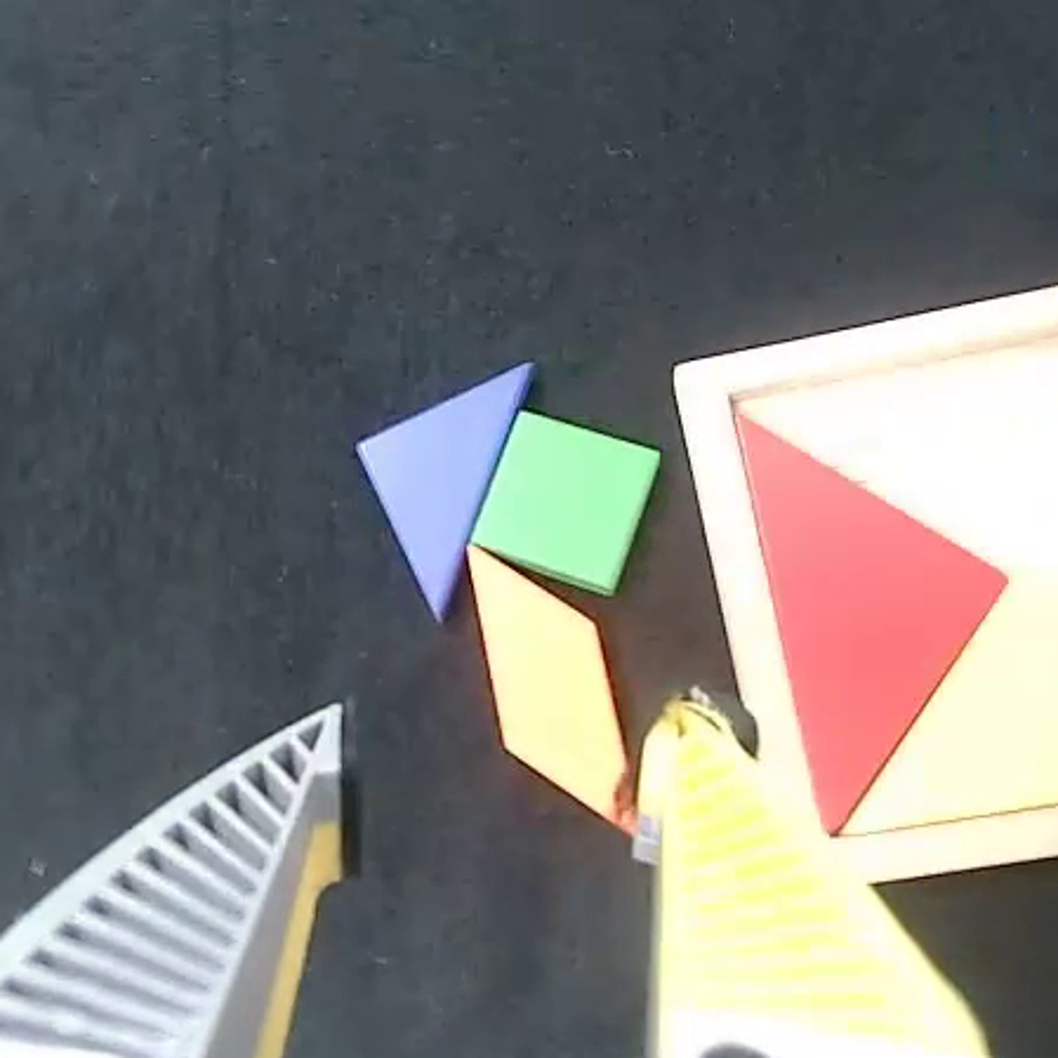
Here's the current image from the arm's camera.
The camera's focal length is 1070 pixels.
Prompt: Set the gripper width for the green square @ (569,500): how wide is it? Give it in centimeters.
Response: 3.4 cm or so.

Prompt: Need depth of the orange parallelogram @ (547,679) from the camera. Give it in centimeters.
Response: Its depth is about 23.7 cm.

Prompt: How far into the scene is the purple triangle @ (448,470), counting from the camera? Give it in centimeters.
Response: 25.3 cm, roughly.

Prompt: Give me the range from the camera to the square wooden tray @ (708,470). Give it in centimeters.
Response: That's 24.5 cm.

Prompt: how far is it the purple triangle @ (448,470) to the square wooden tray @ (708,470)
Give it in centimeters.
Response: The distance is about 5.9 cm.

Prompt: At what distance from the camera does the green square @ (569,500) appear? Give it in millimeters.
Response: I'd estimate 245 mm.

